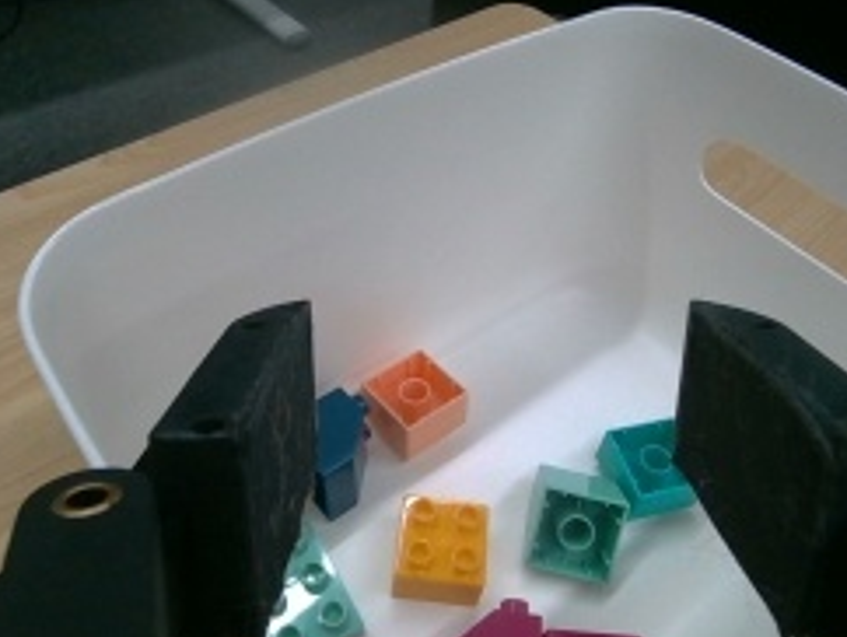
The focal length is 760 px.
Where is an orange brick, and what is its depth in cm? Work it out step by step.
Pixel: (442, 561)
Endpoints: (437, 598), (445, 501)
Size in pixels = sqrt((445 - 437)^2 + (598 - 501)^2) = 97 px
Actual size: about 3.4 cm
Distance from the camera = focal length * actual size / size in pixels = 760 * 3.4 / 97 = 26.6 cm
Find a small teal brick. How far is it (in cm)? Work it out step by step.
Pixel: (579, 505)
Endpoints: (563, 572), (586, 473)
Size in pixels = sqrt((586 - 563)^2 + (572 - 473)^2) = 102 px
Actual size: about 3.7 cm
Distance from the camera = focal length * actual size / size in pixels = 760 * 3.7 / 102 = 27.6 cm
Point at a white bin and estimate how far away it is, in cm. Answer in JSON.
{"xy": [498, 229], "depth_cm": 32.3}
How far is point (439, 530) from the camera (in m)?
0.272
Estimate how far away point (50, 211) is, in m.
0.394
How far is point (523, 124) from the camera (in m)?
0.288
